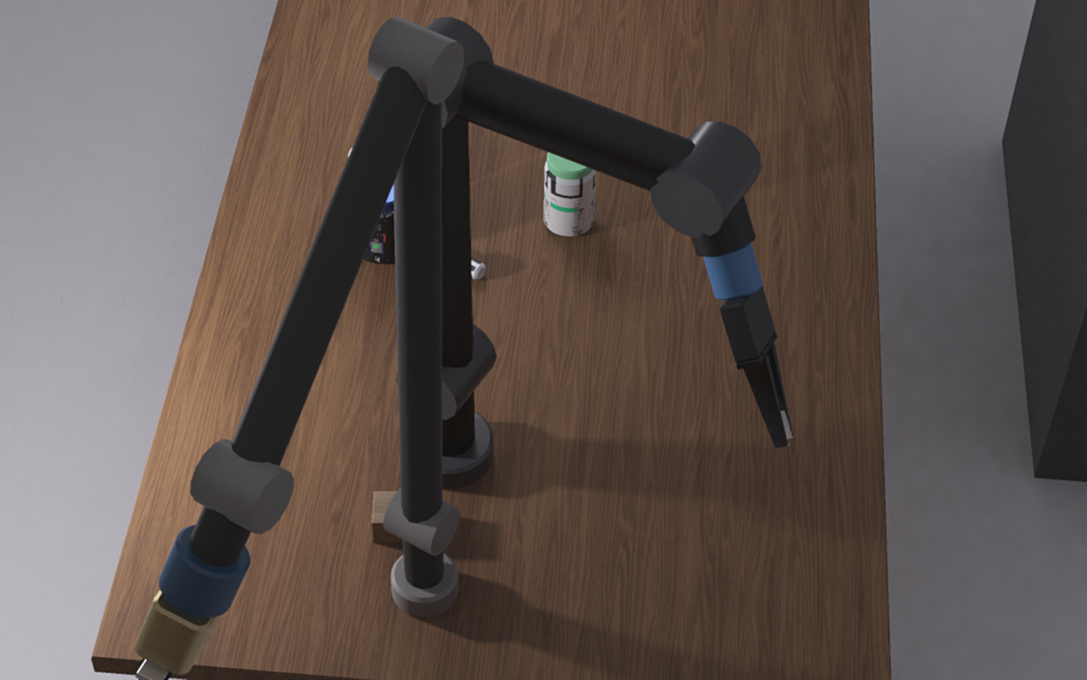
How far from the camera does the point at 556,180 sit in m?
2.582

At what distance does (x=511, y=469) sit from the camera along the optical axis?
2387 millimetres

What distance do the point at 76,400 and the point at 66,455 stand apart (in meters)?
0.118

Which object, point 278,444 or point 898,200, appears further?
point 898,200

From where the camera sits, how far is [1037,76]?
3.568m

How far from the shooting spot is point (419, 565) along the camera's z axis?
2.195 meters

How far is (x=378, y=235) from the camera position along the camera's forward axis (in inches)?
101.03

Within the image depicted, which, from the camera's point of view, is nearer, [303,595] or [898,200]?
[303,595]

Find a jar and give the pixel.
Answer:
(568, 196)

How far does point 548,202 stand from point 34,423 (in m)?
1.182

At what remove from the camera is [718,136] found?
1987mm

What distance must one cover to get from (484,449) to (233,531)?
74.7 centimetres

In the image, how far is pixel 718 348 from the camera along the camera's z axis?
8.277ft

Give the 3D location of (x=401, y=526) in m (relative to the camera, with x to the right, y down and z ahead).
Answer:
(-0.151, 0.197, 2.150)

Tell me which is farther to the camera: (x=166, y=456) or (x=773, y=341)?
(x=166, y=456)

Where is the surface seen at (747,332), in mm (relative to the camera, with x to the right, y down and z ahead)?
(200, -7, 1993)

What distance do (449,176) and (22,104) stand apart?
2117mm

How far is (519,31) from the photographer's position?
293.6 cm
